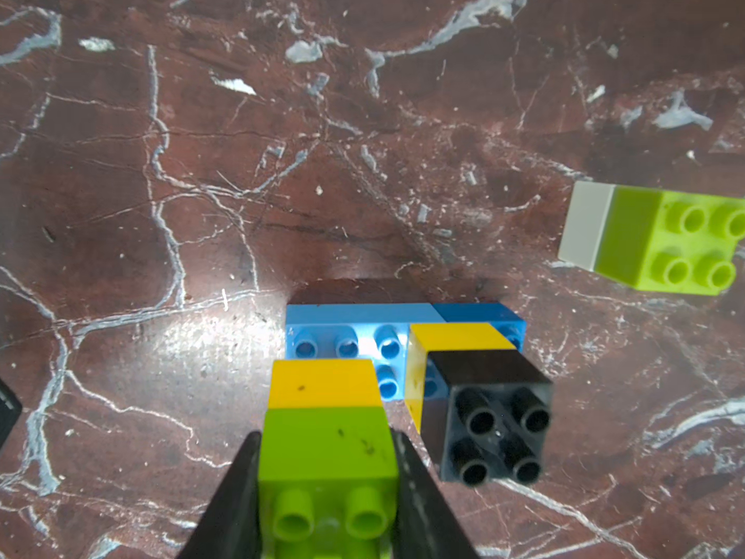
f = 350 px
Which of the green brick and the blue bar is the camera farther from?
The blue bar is the farther one.

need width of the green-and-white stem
1.3 inches wide.

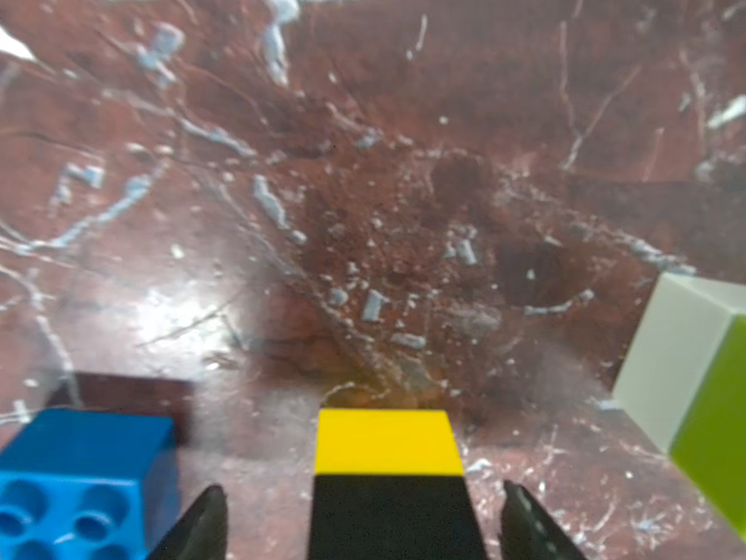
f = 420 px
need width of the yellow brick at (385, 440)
0.6 inches wide.

